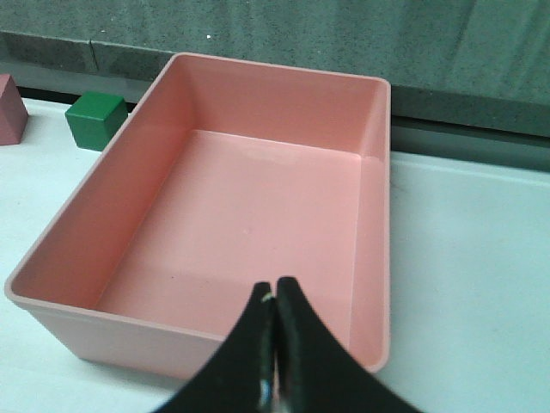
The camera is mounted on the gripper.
Q1. Compute the depth of the point at (268, 237) in camera coordinates.
A: 0.43 meters
B: 0.90 meters
C: 0.20 meters
D: 0.10 meters
A1. A

Q2. The point at (487, 195) is how far from the camera?
A: 0.49 meters
B: 0.22 meters
C: 2.30 meters
D: 1.06 meters
A2. A

Q3. Distance of the point at (312, 225) from the lens?
A: 0.28 meters
B: 0.70 meters
C: 1.11 meters
D: 0.44 meters
A3. D

Q4. I want to know how far the point at (433, 342) is from the camera.
A: 0.63 meters
B: 0.36 meters
A4. B

Q5. Which is nearer to us in this shot, the point at (526, 61) or the point at (125, 230)?
A: the point at (125, 230)
B: the point at (526, 61)
A5. A

